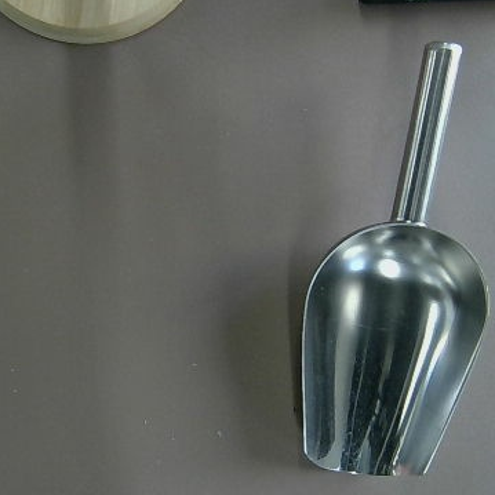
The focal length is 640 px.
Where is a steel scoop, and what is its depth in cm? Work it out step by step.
Pixel: (392, 359)
Edge pixels: (338, 243), (483, 279)
Span in pixels = sqrt((483 - 338)^2 + (279 - 243)^2) = 149 px
True span: about 7.8 cm
Depth = focal length * true span / span in pixels = 640 * 7.8 / 149 = 33.5 cm
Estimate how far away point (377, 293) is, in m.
0.350
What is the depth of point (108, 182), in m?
0.373
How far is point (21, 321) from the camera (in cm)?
36.9
